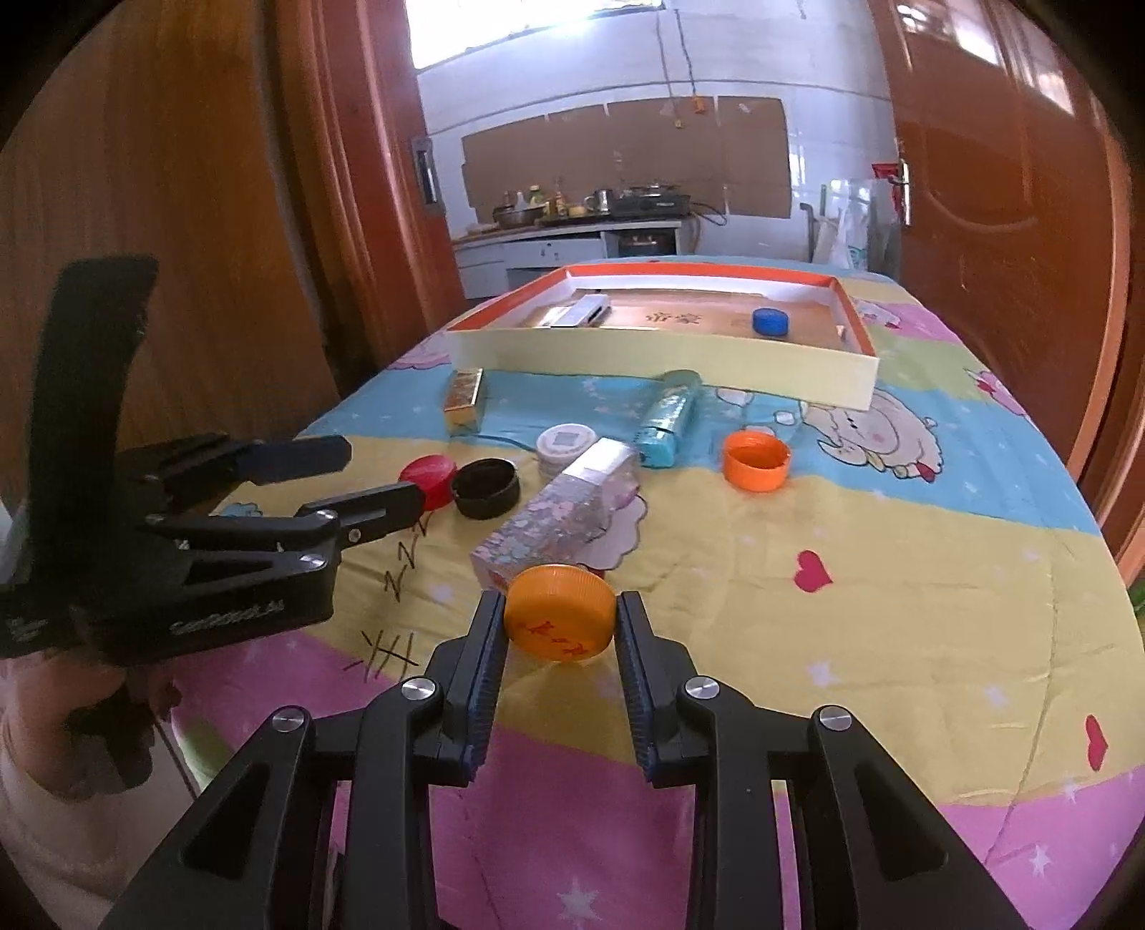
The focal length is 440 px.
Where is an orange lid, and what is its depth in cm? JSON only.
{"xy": [558, 608], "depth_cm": 10.5}
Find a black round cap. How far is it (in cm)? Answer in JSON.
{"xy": [486, 486], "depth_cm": 19.3}
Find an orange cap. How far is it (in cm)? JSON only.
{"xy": [757, 460], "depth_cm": 18.1}
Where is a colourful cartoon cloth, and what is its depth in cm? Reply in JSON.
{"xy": [928, 579], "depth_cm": 11.9}
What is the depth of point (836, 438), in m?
0.194
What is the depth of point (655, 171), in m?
1.780
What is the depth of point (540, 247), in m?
1.777
